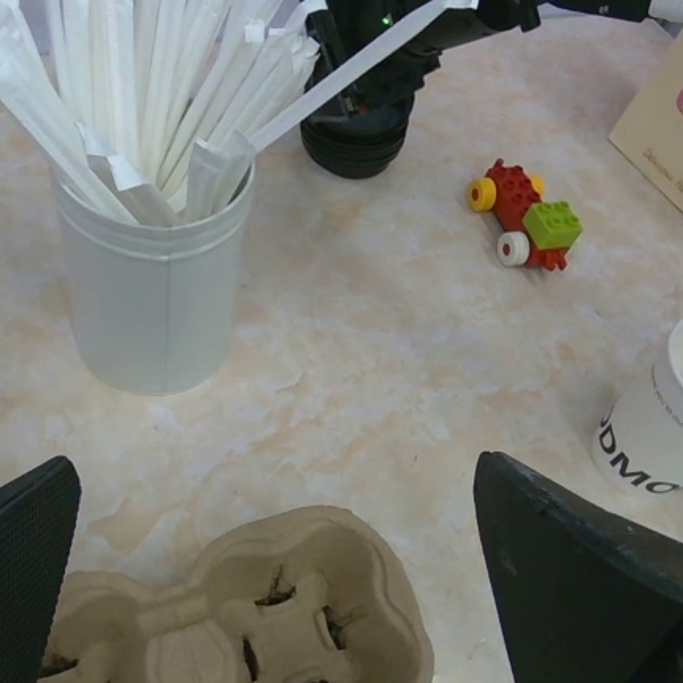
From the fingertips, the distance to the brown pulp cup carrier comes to 8 inches.
